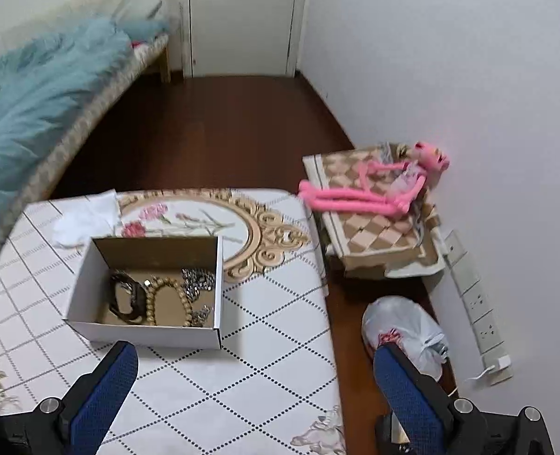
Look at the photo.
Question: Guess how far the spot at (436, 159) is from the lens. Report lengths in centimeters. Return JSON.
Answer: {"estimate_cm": 74.5}

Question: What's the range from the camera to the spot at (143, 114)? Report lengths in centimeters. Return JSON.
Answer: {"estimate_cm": 161.1}

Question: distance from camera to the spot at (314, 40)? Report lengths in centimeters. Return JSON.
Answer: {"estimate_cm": 177.5}

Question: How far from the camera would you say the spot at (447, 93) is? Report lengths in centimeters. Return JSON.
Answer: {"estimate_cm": 69.4}

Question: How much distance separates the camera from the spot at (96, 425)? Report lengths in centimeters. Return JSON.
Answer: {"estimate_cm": 5.9}

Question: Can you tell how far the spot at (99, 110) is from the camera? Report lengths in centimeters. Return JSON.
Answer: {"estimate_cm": 80.4}

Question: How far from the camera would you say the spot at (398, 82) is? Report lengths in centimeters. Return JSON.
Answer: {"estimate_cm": 93.6}

